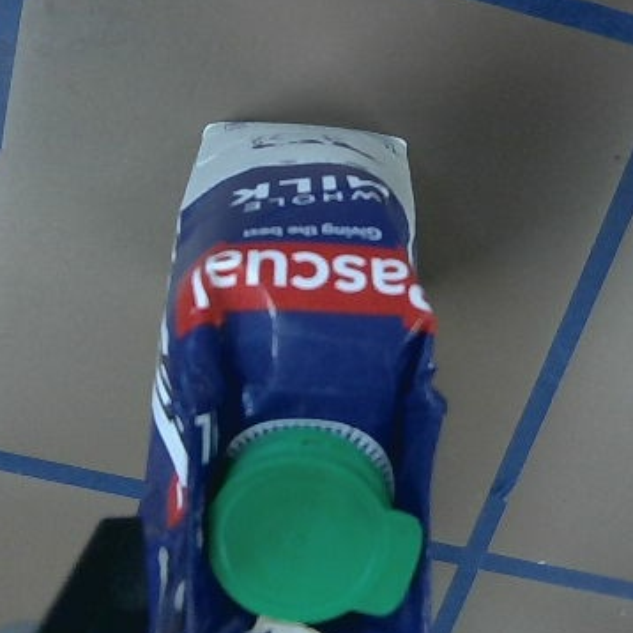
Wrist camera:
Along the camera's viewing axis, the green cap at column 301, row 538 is 13.3 centimetres out.
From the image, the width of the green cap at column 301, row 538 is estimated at 3.4 centimetres.
